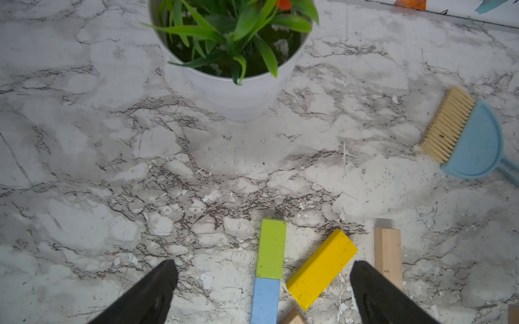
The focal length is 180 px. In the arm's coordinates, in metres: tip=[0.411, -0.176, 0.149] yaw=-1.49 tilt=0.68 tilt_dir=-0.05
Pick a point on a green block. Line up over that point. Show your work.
Green block: pixel (271, 252)
Spot straight below the gripper: (251, 231)
Error right in the picture: about 0.022 m
Error up in the picture: about -0.020 m
Picture right, in the arm's axes = (cos(yaw), sin(yaw)) = (cos(-1.49), sin(-1.49)) = (0.081, -0.997)
Picture up, in the arm's axes = (-sin(yaw), cos(yaw)) = (0.997, 0.081)
Move = error right * picture right + error up * picture up = 0.022 * (0.081, -0.997) + (-0.020) * (0.997, 0.081) = (-0.018, -0.024) m
Target = tip + move = (0.411, -0.176) + (-0.018, -0.024) = (0.393, -0.200) m
Distance to move = sqrt((-0.018)^2 + (-0.024)^2) = 0.030 m
Lined up before the move (within 0.02 m)? 0.030 >= 0.02, so no
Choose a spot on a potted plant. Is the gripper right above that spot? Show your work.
Potted plant: pixel (235, 37)
Spot straight below the gripper: (251, 231)
Error right in the picture: about -0.017 m
Error up in the picture: about 0.112 m
Picture right, in the arm's axes = (cos(yaw), sin(yaw)) = (cos(-1.49), sin(-1.49)) = (0.081, -0.997)
Picture up, in the arm's axes = (-sin(yaw), cos(yaw)) = (0.997, 0.081)
Move = error right * picture right + error up * picture up = -0.017 * (0.081, -0.997) + 0.112 * (0.997, 0.081) = (0.110, 0.026) m
Target = tip + move = (0.411, -0.176) + (0.110, 0.026) = (0.521, -0.150) m
Distance to move = sqrt(0.110^2 + 0.026^2) = 0.113 m
Lined up (within 0.02 m)? 0.113 >= 0.02, so no
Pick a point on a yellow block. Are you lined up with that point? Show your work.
Yellow block: pixel (312, 278)
Spot straight below the gripper: (251, 231)
Error right in the picture: about 0.070 m
Error up in the picture: about -0.047 m
Picture right, in the arm's axes = (cos(yaw), sin(yaw)) = (cos(-1.49), sin(-1.49)) = (0.081, -0.997)
Picture up, in the arm's axes = (-sin(yaw), cos(yaw)) = (0.997, 0.081)
Move = error right * picture right + error up * picture up = 0.070 * (0.081, -0.997) + (-0.047) * (0.997, 0.081) = (-0.041, -0.074) m
Target = tip + move = (0.411, -0.176) + (-0.041, -0.074) = (0.370, -0.250) m
Distance to move = sqrt((-0.041)^2 + (-0.074)^2) = 0.085 m
Lined up (within 0.02 m)? 0.085 >= 0.02, so no
